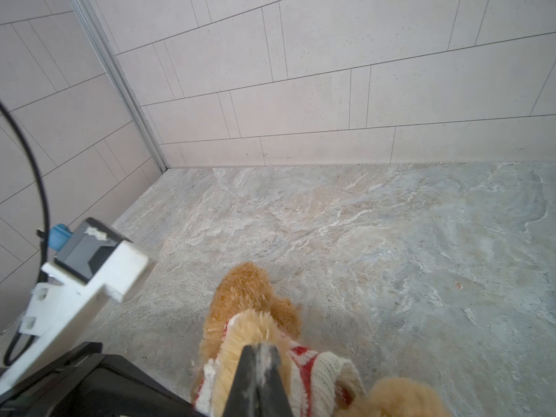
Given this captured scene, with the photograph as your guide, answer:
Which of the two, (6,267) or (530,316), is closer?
(530,316)

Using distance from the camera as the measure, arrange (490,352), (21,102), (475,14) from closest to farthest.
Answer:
1. (490,352)
2. (475,14)
3. (21,102)

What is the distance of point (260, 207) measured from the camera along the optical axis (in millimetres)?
551

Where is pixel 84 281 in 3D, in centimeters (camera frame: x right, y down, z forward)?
(-11.2, 4.0, 12.2)

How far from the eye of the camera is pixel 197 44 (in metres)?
0.582

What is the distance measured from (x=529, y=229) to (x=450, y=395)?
28.6 cm

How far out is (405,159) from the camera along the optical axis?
23.86 inches

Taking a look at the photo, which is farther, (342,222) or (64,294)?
(342,222)

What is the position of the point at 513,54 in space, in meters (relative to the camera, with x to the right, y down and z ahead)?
(0.387, -0.238, 0.460)

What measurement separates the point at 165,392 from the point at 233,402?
4.40 inches

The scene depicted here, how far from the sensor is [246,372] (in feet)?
0.239

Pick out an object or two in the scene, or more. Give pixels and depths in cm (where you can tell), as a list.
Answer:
- sweater (313, 368)
- bear (244, 292): 24.0 cm

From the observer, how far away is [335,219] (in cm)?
48.3

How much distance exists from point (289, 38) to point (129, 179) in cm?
60.4

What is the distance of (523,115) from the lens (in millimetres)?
501

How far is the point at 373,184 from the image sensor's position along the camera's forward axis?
0.545 metres

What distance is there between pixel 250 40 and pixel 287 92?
0.440 feet

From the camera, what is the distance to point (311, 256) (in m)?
0.424
